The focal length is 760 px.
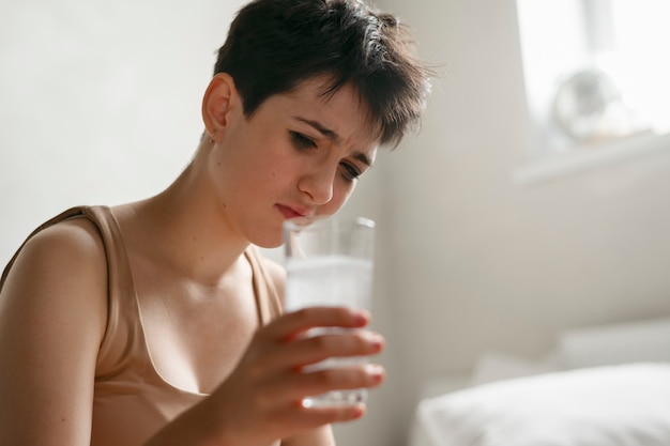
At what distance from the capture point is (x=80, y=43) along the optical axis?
6.06ft

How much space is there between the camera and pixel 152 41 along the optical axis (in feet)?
6.88

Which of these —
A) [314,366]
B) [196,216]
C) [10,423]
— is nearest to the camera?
[314,366]

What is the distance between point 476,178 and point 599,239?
55 cm

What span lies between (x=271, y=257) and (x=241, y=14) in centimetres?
129

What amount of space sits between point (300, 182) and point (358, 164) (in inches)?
4.9

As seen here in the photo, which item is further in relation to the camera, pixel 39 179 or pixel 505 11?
pixel 505 11

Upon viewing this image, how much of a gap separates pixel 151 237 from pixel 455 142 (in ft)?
6.33

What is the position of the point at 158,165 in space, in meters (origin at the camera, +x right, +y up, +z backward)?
(-0.48, 0.16, -2.07)

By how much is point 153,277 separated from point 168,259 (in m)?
0.06

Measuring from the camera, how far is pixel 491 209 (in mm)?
2869

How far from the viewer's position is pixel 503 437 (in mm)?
1598

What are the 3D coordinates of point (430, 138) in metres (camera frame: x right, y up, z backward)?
(0.39, 0.34, -3.10)

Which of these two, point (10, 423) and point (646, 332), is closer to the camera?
point (10, 423)

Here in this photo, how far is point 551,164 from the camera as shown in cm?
266

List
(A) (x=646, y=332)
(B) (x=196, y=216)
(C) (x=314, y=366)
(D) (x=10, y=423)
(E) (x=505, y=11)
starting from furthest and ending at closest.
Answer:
(E) (x=505, y=11) → (A) (x=646, y=332) → (B) (x=196, y=216) → (D) (x=10, y=423) → (C) (x=314, y=366)

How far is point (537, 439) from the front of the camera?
5.03 feet

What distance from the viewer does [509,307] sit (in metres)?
2.79

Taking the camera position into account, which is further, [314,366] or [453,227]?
[453,227]

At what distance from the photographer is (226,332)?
53.2 inches

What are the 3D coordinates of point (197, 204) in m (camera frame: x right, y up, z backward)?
(-0.23, 0.03, -1.30)

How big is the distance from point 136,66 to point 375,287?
1437mm

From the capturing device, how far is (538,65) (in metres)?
2.85
